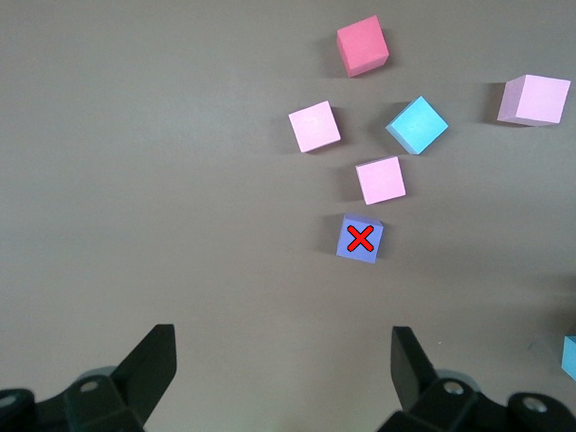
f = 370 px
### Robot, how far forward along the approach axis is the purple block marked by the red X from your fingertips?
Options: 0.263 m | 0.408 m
0.408 m

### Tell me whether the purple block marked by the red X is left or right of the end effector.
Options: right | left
right

